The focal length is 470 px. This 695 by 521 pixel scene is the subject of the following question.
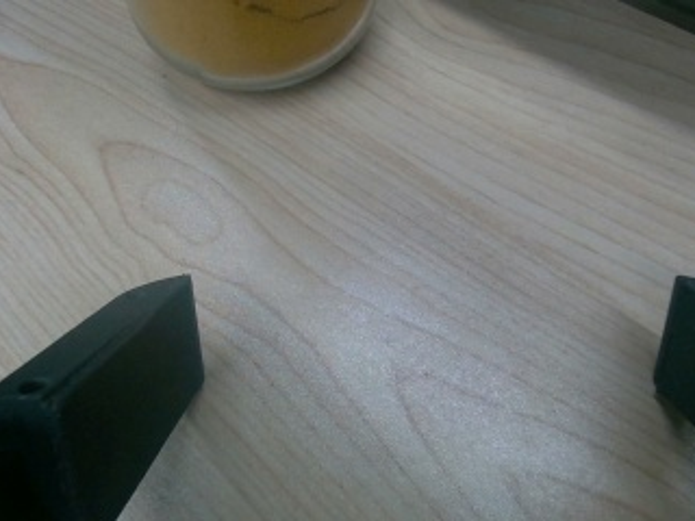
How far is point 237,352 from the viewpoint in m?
0.097

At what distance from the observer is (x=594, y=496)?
0.079 metres

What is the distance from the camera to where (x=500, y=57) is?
12.9 cm

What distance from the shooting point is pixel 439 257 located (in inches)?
4.04

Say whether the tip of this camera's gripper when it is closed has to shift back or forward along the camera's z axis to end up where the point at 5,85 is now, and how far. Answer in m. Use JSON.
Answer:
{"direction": "forward", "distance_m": 0.026}

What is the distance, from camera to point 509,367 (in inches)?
3.57

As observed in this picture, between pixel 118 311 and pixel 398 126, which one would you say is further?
pixel 398 126

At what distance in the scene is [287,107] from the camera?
12.6 cm

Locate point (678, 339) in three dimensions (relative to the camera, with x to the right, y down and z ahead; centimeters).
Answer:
(5.5, 1.3, 7.4)

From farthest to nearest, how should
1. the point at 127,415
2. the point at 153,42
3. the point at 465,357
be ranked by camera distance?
the point at 153,42
the point at 465,357
the point at 127,415

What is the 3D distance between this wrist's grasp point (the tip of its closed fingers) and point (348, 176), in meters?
0.034

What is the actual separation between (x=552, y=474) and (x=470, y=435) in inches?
0.62

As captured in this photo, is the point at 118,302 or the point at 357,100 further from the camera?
the point at 357,100

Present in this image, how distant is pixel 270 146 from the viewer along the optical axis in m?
0.120

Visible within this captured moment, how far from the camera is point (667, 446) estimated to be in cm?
8.2

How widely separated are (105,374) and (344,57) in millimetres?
107

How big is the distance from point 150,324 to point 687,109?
13.5 centimetres

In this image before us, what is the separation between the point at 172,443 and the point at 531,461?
66 mm

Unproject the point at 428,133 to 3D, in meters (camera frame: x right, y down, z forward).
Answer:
(0.021, -0.032, 0.119)

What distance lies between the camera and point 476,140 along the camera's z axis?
0.383ft

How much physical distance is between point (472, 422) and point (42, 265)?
0.099 meters

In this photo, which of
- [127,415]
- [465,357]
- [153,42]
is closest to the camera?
[127,415]

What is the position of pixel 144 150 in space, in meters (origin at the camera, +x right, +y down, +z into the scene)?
(-0.051, -0.028, 0.123)

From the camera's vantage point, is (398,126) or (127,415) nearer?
(127,415)

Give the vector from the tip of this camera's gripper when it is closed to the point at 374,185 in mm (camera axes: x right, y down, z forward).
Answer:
(-11, -26, 1)

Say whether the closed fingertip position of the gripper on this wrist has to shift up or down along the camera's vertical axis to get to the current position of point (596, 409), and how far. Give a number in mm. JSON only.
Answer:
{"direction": "down", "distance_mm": 20}

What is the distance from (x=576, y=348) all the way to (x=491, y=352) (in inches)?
0.68
